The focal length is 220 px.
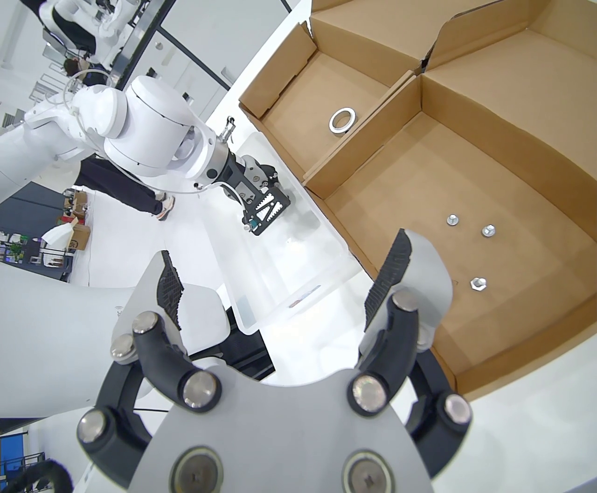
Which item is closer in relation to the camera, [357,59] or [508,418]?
[508,418]

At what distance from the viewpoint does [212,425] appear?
0.163 ft

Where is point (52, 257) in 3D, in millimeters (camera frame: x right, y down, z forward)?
(-3767, 303, 3435)

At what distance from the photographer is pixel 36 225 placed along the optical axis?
3.386m

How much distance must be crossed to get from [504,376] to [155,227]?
2.768 m

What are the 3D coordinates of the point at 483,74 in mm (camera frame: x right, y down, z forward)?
(231, -192, 238)

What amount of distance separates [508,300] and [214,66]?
107.3cm

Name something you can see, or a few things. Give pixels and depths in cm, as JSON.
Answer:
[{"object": "box", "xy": [299, 93], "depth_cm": 49.4}]

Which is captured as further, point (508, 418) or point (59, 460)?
point (59, 460)

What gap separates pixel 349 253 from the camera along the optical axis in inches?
10.36

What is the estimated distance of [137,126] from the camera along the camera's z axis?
0.246 m

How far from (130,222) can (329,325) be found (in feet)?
10.747

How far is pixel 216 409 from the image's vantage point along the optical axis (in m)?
0.053

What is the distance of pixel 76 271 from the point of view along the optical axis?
152.70 inches

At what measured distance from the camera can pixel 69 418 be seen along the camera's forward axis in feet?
7.529

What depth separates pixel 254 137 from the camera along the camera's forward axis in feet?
1.347

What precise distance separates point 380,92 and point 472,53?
14.5cm
